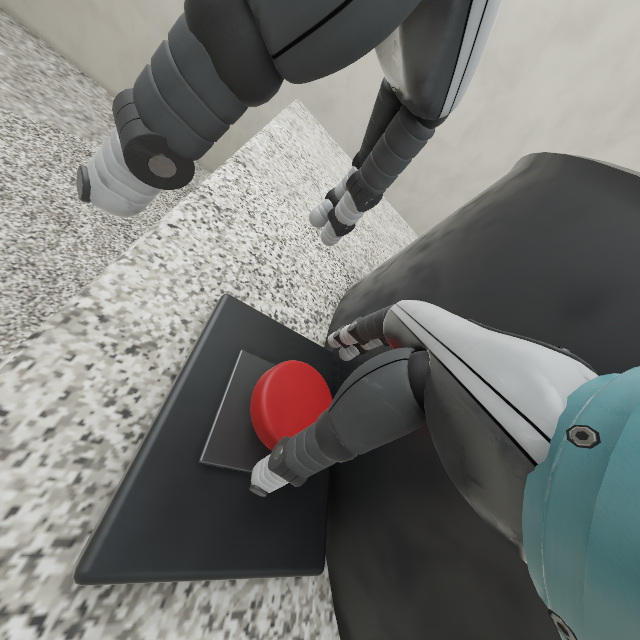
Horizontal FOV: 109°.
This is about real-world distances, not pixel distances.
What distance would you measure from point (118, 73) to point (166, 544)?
1943mm

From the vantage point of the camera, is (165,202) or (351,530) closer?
(351,530)

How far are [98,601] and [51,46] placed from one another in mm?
2121

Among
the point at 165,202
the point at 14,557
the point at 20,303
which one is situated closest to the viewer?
the point at 14,557

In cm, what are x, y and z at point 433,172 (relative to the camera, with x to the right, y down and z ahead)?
(66.6, -86.5, 134.1)

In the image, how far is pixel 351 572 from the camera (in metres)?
0.184

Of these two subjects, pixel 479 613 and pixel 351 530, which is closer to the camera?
pixel 479 613

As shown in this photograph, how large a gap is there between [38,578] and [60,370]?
0.106 meters

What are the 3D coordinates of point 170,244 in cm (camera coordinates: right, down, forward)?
(-15.7, -7.9, 24.0)

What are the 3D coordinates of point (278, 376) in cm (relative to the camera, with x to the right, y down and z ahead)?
(-3.1, 4.2, 16.8)

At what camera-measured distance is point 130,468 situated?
0.135 metres

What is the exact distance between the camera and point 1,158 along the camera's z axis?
2.575 ft

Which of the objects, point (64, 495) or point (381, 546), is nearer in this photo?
point (64, 495)

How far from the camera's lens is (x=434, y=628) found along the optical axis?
139mm

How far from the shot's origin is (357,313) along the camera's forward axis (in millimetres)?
310

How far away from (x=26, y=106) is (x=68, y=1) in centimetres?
54.3

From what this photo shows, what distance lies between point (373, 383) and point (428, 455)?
12.3 centimetres

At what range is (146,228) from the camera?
1016mm

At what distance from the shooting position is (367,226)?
69.7cm

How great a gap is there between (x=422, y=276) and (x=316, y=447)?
0.214m

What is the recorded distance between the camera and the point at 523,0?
0.881m

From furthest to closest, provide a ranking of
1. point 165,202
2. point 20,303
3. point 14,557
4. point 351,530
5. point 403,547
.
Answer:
1. point 165,202
2. point 20,303
3. point 351,530
4. point 403,547
5. point 14,557

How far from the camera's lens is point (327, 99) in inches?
45.19
